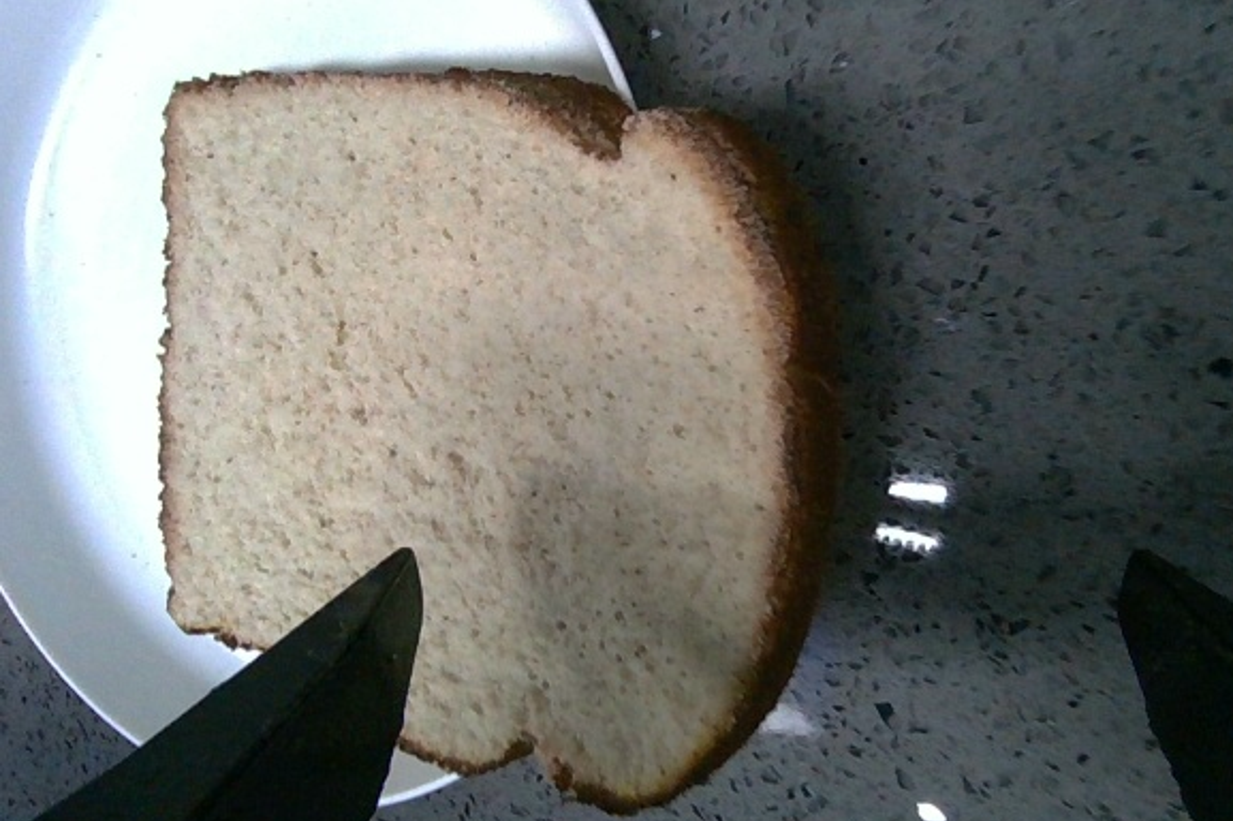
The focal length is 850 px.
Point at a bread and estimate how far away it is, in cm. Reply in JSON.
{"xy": [501, 319], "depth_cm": 12.1}
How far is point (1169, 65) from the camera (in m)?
0.11
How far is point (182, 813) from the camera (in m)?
0.06
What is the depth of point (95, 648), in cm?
18.2
